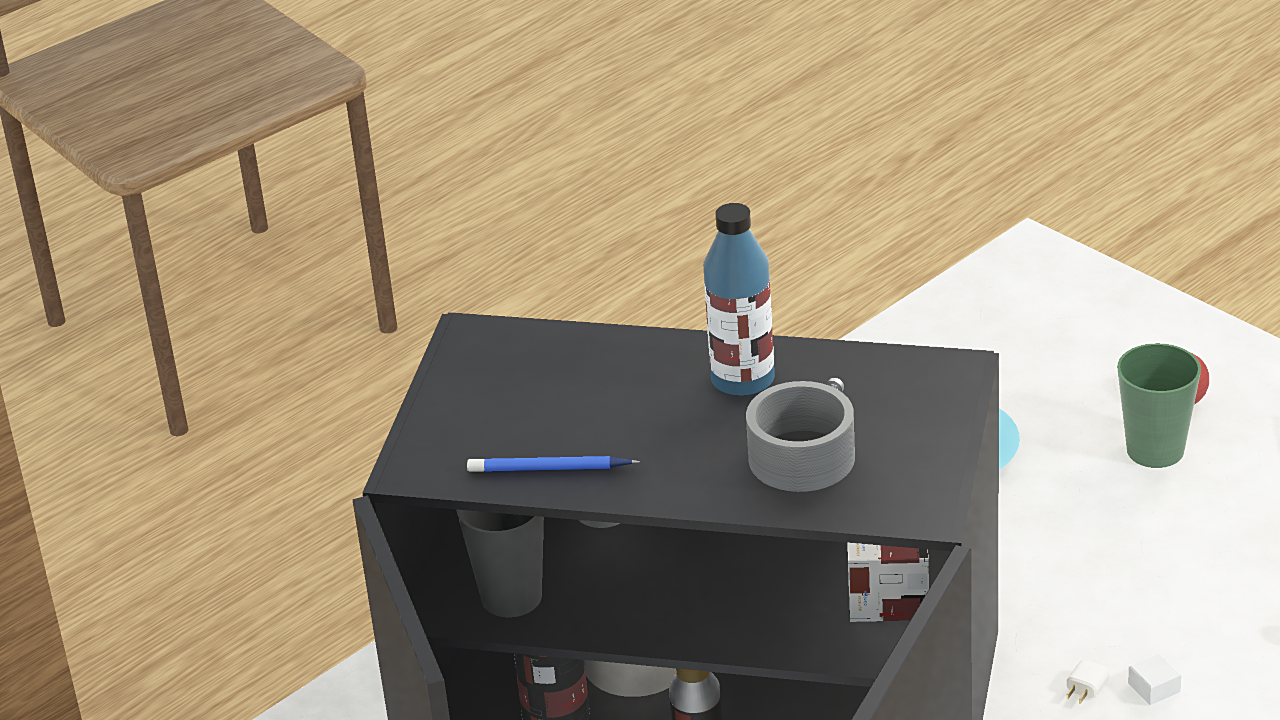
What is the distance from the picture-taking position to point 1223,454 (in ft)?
10.083

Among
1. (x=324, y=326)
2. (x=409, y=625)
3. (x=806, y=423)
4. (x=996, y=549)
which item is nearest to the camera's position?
(x=409, y=625)

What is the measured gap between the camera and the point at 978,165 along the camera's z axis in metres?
4.965

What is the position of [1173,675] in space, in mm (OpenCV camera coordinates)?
(491, 291, 2783)

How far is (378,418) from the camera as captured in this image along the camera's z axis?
14.848ft

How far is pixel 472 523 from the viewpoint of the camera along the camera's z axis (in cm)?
267.9

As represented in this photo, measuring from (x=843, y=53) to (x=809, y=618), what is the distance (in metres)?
2.735

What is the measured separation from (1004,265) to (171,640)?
4.596 ft

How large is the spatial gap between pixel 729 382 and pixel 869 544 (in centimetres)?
18.8

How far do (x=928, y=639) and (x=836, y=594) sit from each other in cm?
27.1

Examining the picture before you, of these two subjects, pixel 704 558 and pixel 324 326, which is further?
pixel 324 326

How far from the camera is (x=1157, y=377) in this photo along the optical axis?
307.3 centimetres

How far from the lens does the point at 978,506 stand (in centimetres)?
259.9

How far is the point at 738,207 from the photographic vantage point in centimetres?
258.6

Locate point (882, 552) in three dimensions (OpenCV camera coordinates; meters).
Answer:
(0.210, 0.167, 2.616)

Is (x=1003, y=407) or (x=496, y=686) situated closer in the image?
(x=496, y=686)

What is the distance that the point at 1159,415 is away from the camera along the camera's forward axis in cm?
301.2
